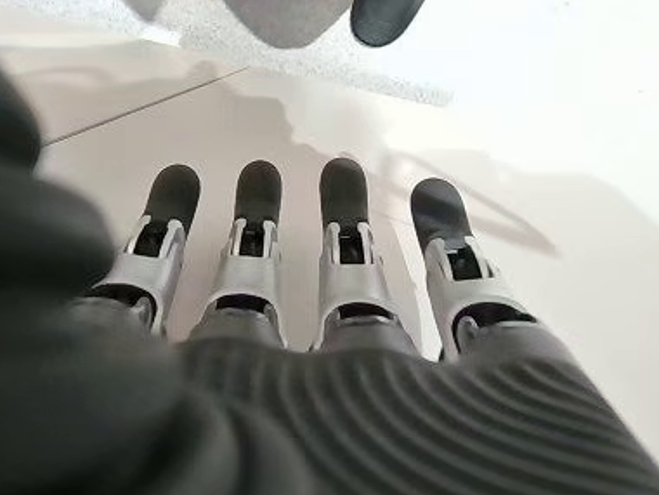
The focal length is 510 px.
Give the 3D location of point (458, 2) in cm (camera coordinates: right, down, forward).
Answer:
(13.3, -25.4, 52.7)

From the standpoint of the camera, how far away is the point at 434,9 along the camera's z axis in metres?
0.529

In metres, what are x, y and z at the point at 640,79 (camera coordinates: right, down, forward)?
(0.318, -0.176, 0.556)

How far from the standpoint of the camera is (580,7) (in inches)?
20.79

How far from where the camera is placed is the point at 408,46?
0.543 meters

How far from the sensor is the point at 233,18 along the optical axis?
1.681 feet

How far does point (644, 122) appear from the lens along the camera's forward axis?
0.574 meters

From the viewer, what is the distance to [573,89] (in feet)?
1.845

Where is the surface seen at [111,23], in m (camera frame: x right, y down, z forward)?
(-0.236, -0.243, 0.507)

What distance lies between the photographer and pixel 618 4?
1.725 ft

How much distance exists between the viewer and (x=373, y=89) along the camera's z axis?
0.559 meters

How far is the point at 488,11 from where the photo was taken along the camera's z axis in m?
0.530
